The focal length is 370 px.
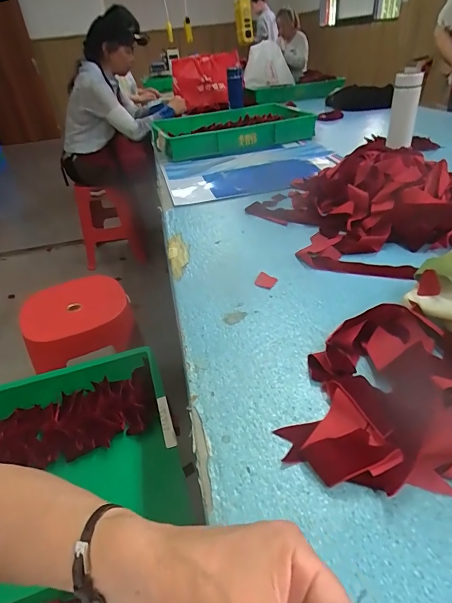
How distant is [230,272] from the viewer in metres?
0.64

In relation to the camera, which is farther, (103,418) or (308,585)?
(103,418)

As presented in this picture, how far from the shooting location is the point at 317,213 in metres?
0.76

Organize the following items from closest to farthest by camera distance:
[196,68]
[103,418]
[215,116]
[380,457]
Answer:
[380,457] → [103,418] → [215,116] → [196,68]

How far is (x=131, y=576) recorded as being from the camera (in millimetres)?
194

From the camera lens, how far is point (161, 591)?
0.603 ft

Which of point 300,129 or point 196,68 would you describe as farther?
point 196,68

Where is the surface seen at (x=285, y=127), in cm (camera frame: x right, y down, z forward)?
(20.3, -59.2, 127.0)

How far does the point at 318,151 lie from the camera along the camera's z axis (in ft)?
3.94

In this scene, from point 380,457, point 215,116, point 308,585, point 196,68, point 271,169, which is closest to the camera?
point 308,585

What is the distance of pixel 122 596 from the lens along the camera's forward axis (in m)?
0.20

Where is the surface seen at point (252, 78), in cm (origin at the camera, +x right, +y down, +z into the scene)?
(14.1, -118.9, 199.6)

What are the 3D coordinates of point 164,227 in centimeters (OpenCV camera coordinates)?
(-13.8, -16.7, 83.9)

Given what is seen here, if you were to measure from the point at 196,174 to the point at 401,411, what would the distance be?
0.94 meters

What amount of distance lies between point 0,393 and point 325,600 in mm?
699

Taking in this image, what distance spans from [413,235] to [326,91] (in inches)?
64.82

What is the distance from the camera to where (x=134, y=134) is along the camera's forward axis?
1.83 meters

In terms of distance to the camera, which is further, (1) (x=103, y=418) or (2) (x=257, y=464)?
(1) (x=103, y=418)

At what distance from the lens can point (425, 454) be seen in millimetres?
325

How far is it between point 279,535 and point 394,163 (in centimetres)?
74.1

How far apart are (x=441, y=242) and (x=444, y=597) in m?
0.52

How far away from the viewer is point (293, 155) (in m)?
1.19

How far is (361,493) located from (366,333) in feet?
0.63
